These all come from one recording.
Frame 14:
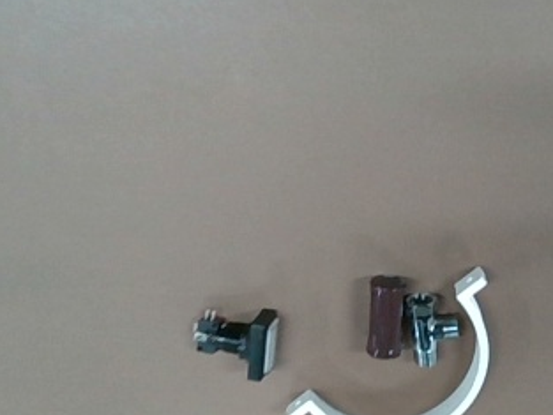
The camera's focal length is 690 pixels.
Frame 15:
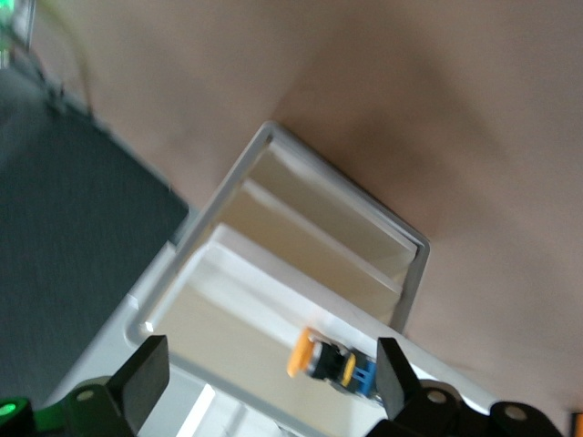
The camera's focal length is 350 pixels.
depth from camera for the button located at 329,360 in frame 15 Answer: 0.244 meters, roughly.
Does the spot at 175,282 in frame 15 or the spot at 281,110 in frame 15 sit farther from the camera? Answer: The spot at 281,110 in frame 15 is further away.
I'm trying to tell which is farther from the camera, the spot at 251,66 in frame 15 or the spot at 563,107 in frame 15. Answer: The more distant is the spot at 251,66 in frame 15.
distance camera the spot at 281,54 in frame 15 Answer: About 0.352 meters from the camera.
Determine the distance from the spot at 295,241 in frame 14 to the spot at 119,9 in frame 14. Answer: Roughly 0.205 meters in a straight line.
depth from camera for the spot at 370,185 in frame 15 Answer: It's about 0.454 meters away.
